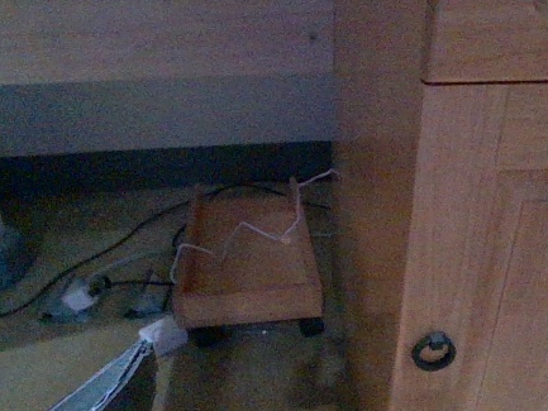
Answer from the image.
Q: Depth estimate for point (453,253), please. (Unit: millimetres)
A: 384 mm
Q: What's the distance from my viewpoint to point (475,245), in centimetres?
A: 37.9 cm
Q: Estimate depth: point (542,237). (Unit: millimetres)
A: 374 mm
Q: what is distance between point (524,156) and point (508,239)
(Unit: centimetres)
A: 7.0 cm
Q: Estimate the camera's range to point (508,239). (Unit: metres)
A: 0.376 m
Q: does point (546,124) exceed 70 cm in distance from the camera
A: no
